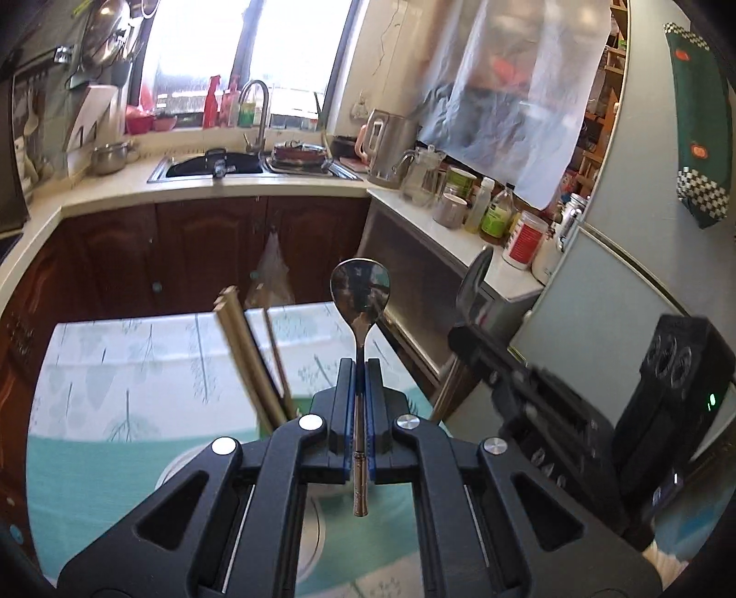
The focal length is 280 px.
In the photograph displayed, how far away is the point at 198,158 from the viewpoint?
0.890 meters

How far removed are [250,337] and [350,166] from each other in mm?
1124

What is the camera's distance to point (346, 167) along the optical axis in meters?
1.135

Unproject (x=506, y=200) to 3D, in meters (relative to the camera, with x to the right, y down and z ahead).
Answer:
(0.444, -0.278, 0.762)

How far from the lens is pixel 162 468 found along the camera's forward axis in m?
0.229

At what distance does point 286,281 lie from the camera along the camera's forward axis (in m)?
0.987

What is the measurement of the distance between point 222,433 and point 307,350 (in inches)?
7.87

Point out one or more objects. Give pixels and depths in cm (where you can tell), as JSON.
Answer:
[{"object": "kettle", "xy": [389, 147], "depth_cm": 95.2}, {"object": "sink", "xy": [216, 168], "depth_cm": 76.8}, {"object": "patterned cloth", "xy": [138, 359], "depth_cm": 32.9}, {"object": "fridge", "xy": [612, 295]}, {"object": "metal spoon", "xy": [360, 288], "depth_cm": 12.9}]

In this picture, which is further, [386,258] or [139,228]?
[386,258]

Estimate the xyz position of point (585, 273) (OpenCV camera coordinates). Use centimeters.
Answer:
(42.9, -3.4, 41.8)

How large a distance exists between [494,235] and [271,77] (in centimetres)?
124.6

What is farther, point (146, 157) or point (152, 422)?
point (146, 157)

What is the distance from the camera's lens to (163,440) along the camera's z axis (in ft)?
0.845

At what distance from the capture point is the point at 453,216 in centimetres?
81.6

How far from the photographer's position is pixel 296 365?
0.429 metres

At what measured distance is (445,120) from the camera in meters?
0.976

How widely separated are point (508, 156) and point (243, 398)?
3.385 ft

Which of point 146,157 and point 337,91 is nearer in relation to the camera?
point 146,157
